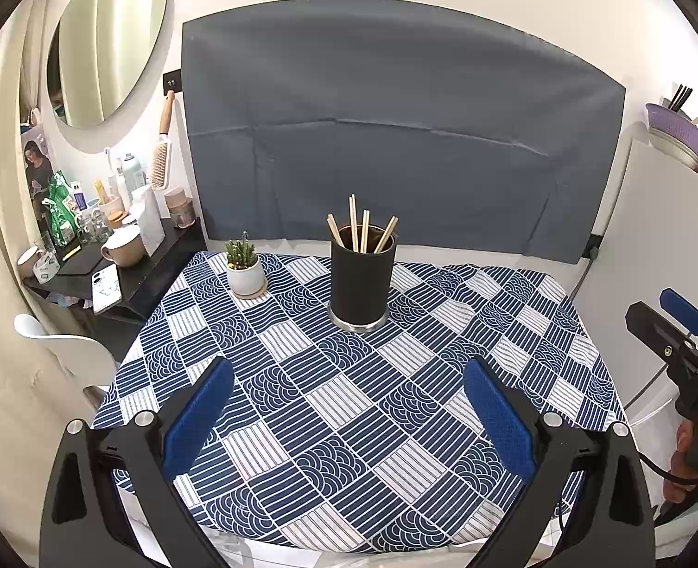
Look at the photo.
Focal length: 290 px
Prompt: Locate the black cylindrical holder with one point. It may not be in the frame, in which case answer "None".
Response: column 363, row 280

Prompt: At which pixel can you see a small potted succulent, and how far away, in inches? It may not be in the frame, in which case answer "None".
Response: column 244, row 267, 20.8 in

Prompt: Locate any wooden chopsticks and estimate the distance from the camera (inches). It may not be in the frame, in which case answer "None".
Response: column 365, row 233, 19.0 in

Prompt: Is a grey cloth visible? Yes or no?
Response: Yes.

